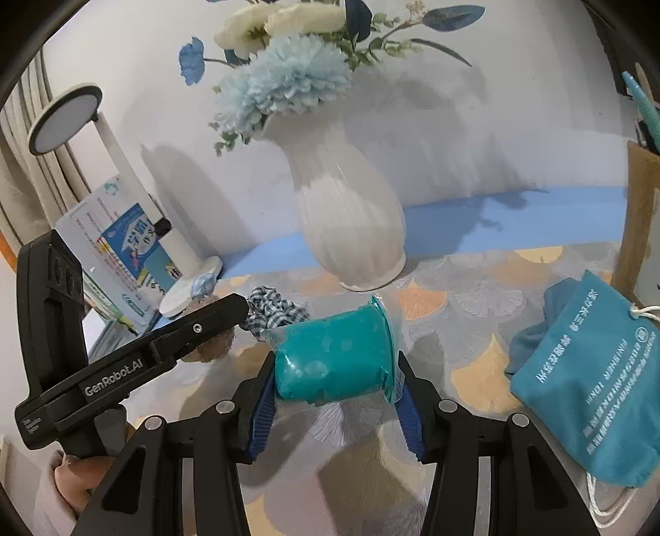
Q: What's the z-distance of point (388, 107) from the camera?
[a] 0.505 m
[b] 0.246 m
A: b
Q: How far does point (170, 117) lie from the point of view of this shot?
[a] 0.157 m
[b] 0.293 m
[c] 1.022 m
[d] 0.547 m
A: b
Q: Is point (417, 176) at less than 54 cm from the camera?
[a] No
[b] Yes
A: b
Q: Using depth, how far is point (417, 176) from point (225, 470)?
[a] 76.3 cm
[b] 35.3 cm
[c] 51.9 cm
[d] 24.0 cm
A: b
